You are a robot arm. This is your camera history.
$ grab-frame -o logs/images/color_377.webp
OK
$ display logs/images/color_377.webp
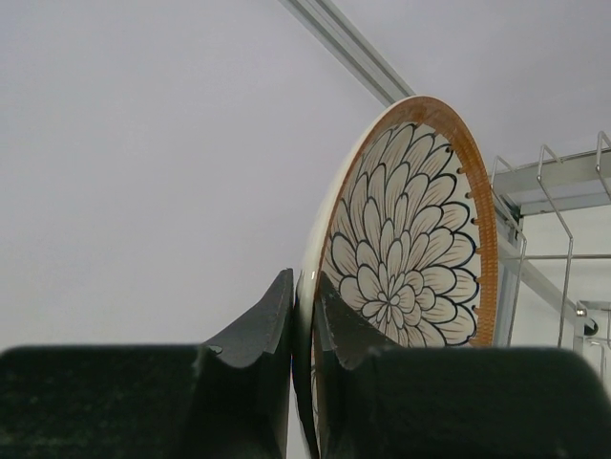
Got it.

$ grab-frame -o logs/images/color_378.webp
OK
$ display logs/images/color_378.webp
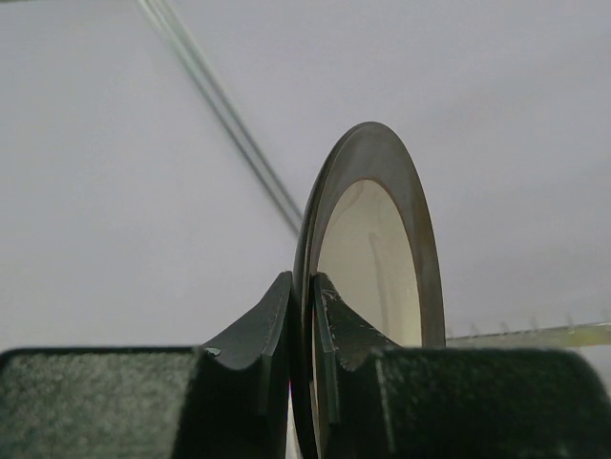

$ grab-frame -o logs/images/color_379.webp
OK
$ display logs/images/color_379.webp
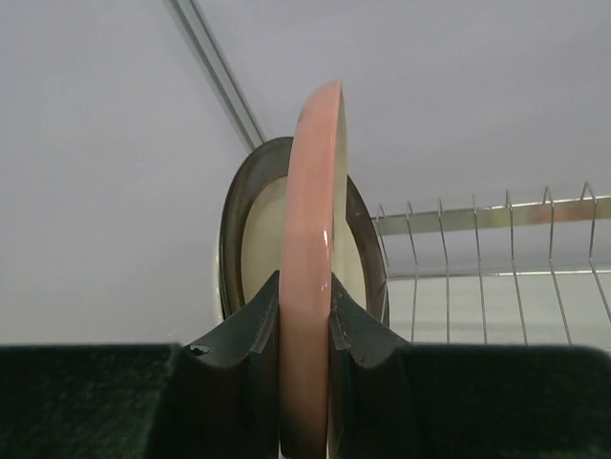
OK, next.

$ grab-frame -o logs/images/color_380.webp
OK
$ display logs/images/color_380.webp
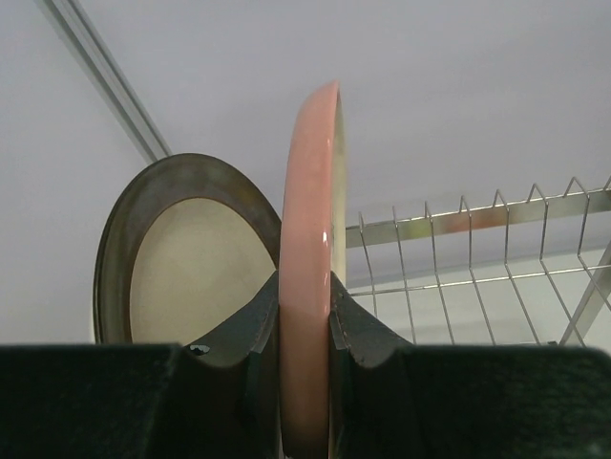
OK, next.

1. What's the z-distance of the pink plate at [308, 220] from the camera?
About 10.6 centimeters.
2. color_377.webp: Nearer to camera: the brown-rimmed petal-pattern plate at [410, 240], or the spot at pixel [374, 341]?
The spot at pixel [374, 341].
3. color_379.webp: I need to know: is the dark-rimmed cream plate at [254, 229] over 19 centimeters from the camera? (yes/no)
Yes.
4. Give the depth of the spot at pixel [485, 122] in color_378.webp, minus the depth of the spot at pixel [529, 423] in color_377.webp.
45.8 centimeters.
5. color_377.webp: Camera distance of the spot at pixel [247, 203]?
About 36.7 centimeters.
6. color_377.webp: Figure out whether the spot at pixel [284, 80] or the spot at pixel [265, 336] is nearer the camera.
The spot at pixel [265, 336].
